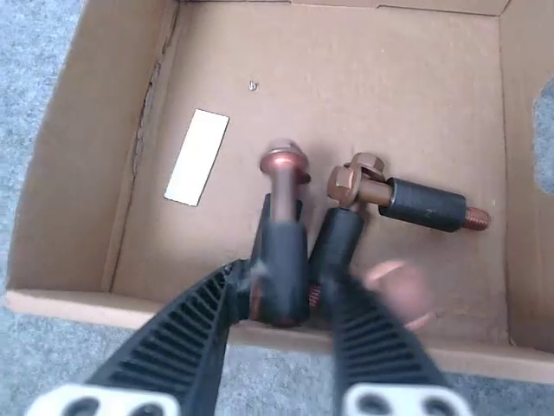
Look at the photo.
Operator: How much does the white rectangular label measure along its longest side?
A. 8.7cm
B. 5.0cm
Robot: B.
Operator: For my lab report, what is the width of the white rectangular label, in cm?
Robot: 1.9cm.
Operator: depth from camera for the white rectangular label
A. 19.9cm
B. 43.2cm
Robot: A.
